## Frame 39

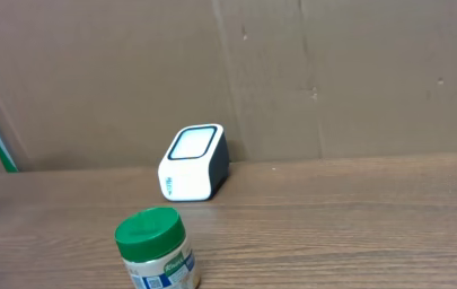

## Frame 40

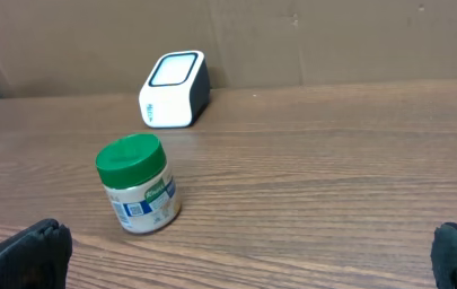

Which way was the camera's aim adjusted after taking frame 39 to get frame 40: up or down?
Down
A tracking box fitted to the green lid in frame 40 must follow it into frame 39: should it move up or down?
Down
